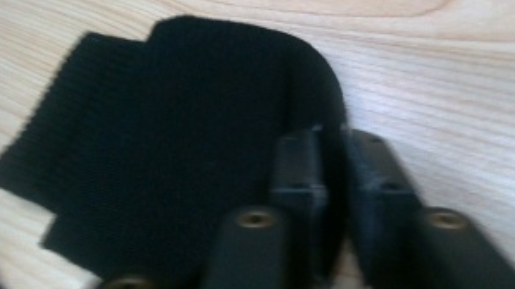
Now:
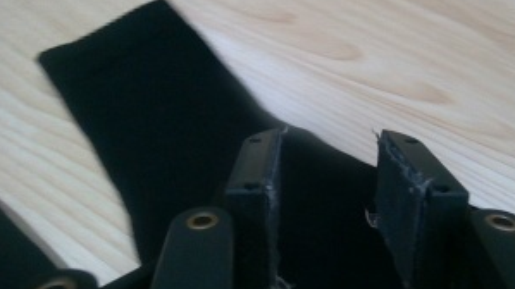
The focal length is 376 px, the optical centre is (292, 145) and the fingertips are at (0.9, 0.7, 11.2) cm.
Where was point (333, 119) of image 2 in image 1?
[436, 106]
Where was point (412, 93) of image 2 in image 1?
out of view
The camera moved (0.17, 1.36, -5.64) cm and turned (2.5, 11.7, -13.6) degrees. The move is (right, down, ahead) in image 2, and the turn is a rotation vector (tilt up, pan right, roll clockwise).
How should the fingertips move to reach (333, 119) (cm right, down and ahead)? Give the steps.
Match in image 1: (436, 106)
Lens distortion: small
Corrected for the turn = (436, 106) rotated by (-2.5, -11.7, 13.6) degrees = (357, 148)
Shift in y = 148 - 119 = 29 px
Pixels from centre = 148 - 145 = 3 px
Depth = (focal length * move down - pixels from centre * move ahead) / shift = (376 * 1.36 - 3 * (-5.64)) / 29 = (511.36 - (-16.92)) / 29 = 528.28 / 29 = 18.2 cm
Right of the camera = (x - centre x) * depth / focal length = (333 - 292) * 18.2 / 376 = 2.0 cm
Down from the camera = (y - centre y) * depth / focal length = (119 - 145) * 18.2 / 376 = -1.3 cm
Offset = (right, down, depth) - fingertips = (2.0, -1.3, 18.2) - (0.9, 0.7, 11.2) = (1.1, -2.0, 7.0) cm
Would the fingertips close on that exact spot? no
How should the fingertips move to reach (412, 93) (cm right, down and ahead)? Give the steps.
Match in image 1: out of view, so can't triangulate
Depth ≈ 18.8 cm
Right of the camera = (x - centre x) * depth / focal length = (412 - 292) * 18.8 / 376 = 6.0 cm
Down from the camera = (y - centre y) * depth / focal length = (93 - 145) * 18.8 / 376 = -2.6 cm
Offset = (right, down, depth) - fingertips = (6.0, -2.6, 18.8) - (0.9, 0.7, 11.2) = (5.1, -3.3, 7.6) cm
Would the fingertips close on that exact spot? no
